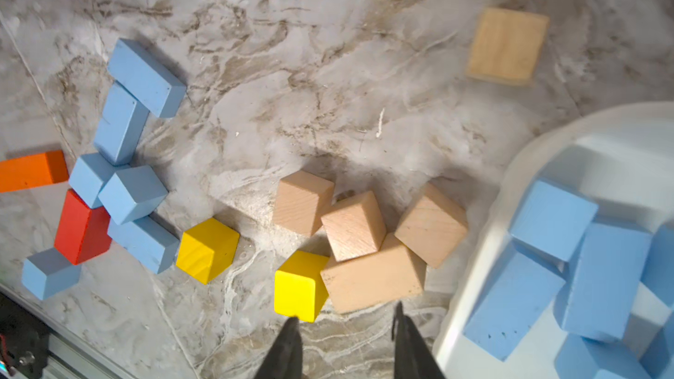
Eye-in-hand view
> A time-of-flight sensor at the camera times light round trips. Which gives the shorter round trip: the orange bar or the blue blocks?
The blue blocks.
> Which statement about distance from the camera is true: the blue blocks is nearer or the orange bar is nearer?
The blue blocks is nearer.
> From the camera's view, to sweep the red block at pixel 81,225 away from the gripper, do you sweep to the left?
Yes.
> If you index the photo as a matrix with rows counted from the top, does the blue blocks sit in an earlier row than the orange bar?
No.
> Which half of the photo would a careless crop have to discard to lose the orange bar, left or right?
Left.
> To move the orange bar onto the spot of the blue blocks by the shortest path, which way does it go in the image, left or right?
Right.
